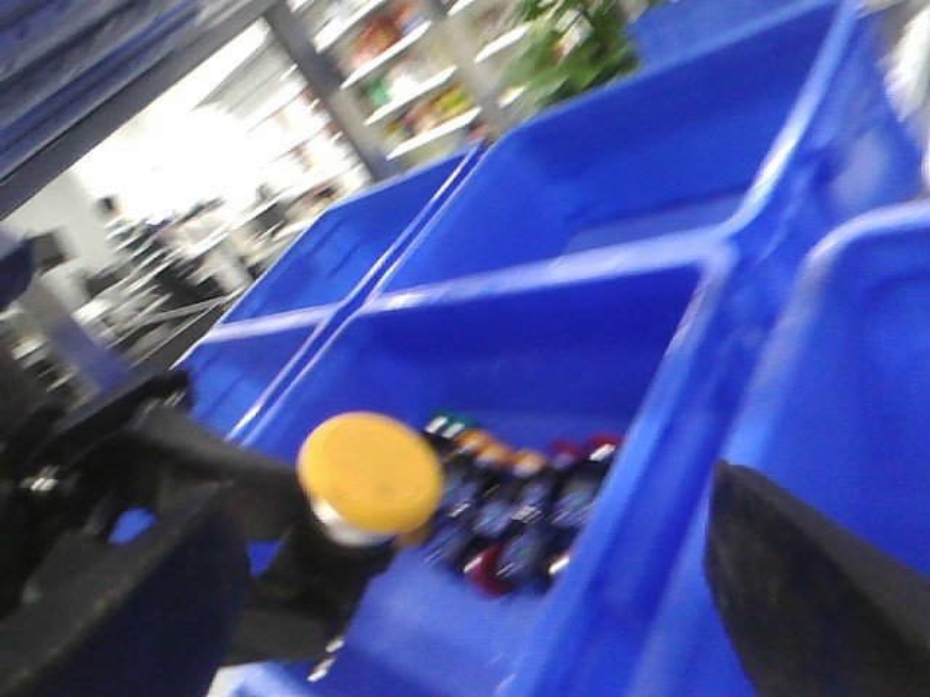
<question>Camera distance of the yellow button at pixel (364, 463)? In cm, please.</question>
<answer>19.1 cm</answer>
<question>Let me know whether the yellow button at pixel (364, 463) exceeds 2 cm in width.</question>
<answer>yes</answer>
